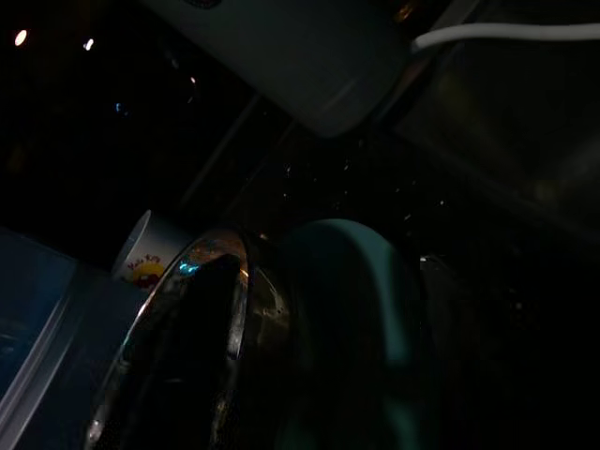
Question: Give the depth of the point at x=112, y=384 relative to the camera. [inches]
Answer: 9.4 inches

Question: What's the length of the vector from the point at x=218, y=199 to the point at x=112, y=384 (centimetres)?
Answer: 26.8 centimetres

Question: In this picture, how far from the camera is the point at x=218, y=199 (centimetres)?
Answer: 47.4 centimetres

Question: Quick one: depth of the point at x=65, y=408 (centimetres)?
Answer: 32.7 centimetres

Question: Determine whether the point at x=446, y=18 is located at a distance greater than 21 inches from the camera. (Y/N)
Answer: N

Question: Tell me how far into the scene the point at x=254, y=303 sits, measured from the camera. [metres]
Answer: 0.102 metres

